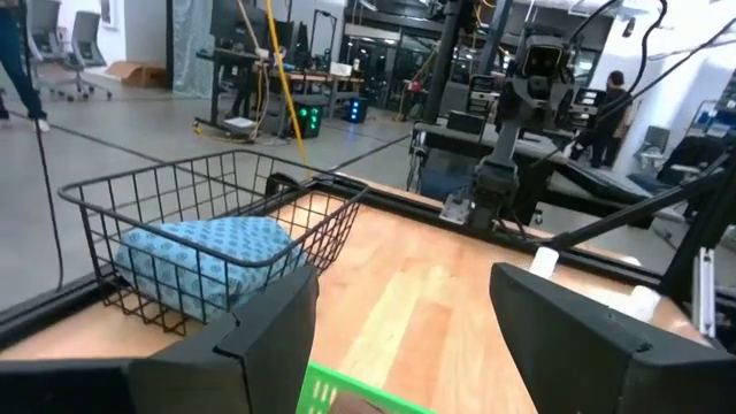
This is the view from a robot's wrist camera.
<question>Work out how far the spot at column 261, row 125 is from the camera's viewpoint. Answer in metres. A rough figure will do.</question>
<answer>4.9 m</answer>
<question>How far is the spot at column 437, row 217 from where the picture was taken? Answer in metres. A rough figure will do.</question>
<answer>0.8 m</answer>
<question>Which is the more faraway one, the spot at column 152, row 212 or the spot at column 391, row 173?</question>
<answer>the spot at column 391, row 173</answer>
